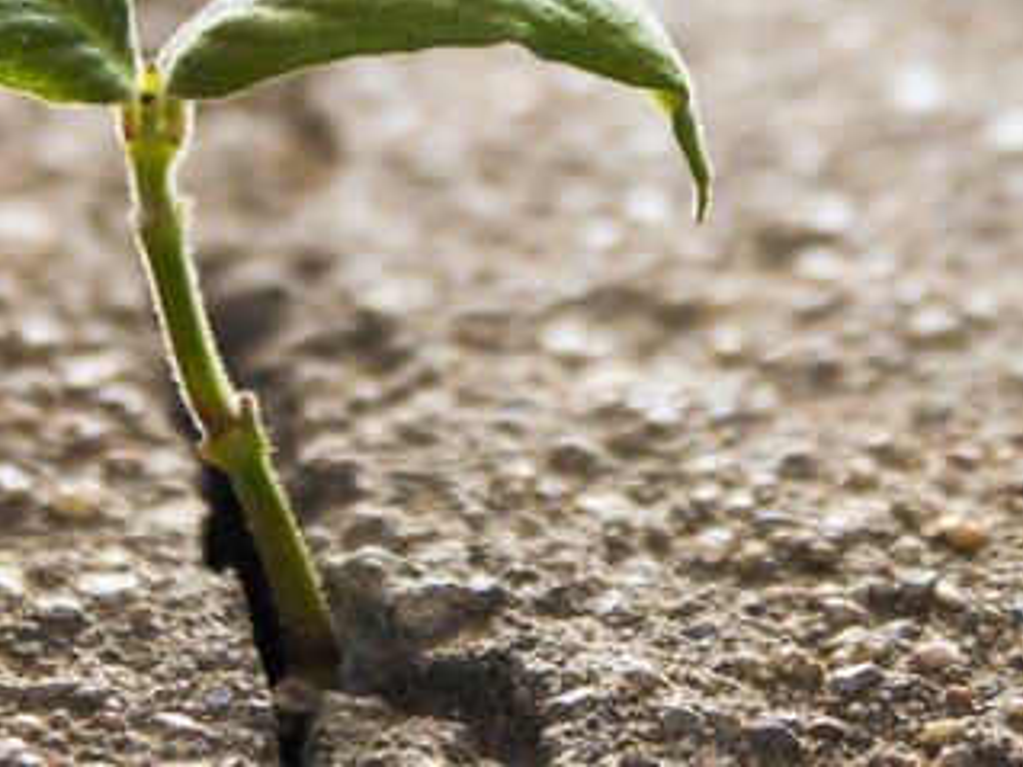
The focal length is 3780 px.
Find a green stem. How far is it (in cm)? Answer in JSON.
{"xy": [216, 389], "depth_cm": 27.1}
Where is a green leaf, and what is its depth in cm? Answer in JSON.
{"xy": [437, 11], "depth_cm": 24.5}
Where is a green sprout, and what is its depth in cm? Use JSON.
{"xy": [226, 49], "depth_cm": 24.6}
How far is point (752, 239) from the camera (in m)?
0.36
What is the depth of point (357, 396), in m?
0.33
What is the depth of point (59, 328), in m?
0.34
